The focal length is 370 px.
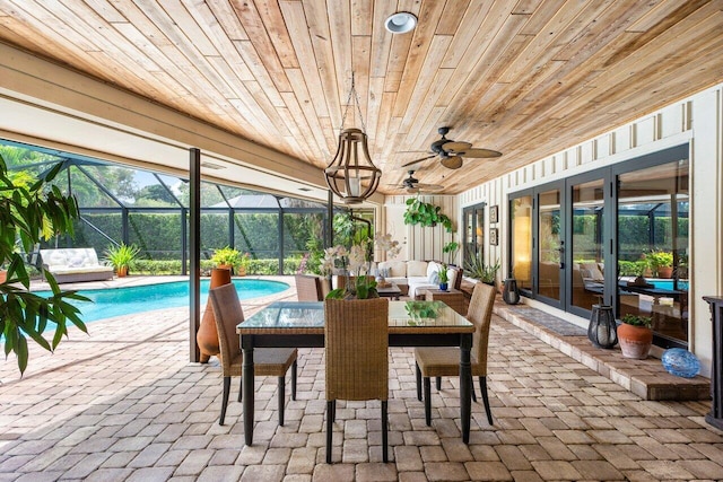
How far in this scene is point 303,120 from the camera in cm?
381

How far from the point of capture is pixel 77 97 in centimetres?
267

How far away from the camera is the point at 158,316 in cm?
649

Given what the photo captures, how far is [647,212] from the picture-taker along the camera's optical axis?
3943mm

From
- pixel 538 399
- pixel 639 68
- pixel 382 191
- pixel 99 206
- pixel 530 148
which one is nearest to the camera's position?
pixel 639 68

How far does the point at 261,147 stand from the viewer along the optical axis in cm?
490

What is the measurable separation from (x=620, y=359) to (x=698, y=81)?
258 cm

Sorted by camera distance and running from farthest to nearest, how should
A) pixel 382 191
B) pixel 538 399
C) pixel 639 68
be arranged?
pixel 382 191 > pixel 538 399 > pixel 639 68

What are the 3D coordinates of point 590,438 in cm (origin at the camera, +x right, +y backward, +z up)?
(158, -252, -136)

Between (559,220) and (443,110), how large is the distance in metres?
3.10

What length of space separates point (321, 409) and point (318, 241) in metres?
9.58

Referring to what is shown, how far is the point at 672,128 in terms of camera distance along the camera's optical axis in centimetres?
346

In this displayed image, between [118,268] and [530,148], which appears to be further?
[118,268]

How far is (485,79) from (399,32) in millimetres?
1006

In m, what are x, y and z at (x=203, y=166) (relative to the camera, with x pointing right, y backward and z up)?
(-2.13, -4.93, 1.01)

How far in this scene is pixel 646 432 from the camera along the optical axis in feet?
8.47

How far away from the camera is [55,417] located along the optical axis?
2.83 metres

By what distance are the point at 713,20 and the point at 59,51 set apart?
395 centimetres

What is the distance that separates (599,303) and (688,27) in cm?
343

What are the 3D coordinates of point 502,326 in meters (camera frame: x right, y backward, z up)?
(2.13, -5.54, -1.30)

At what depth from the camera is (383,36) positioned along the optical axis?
220 centimetres

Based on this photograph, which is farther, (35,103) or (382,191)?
(382,191)

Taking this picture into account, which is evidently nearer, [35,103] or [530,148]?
[35,103]
